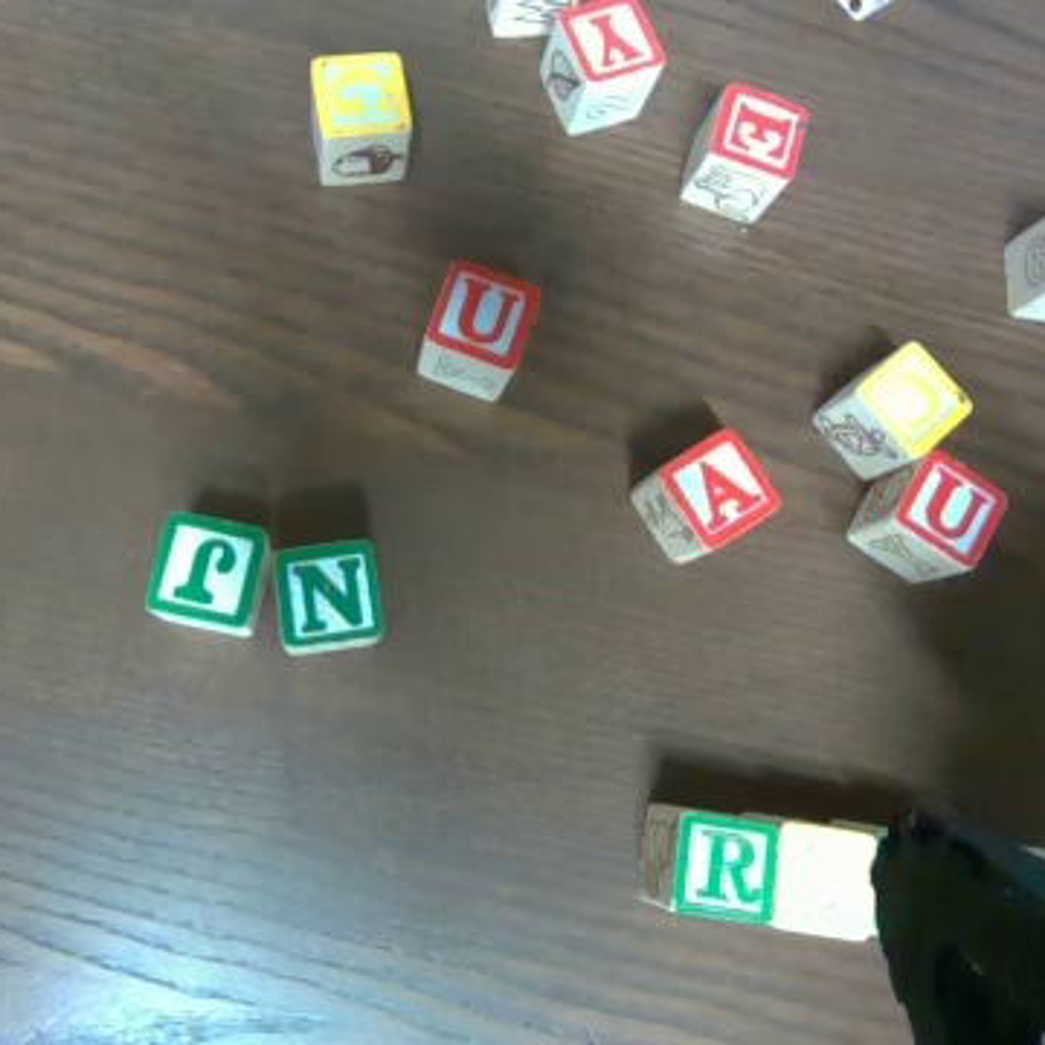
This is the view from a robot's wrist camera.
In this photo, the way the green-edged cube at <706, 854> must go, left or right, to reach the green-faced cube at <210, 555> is left.
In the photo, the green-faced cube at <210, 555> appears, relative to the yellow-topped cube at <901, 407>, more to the left.
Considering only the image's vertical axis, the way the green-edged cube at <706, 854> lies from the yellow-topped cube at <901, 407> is down.
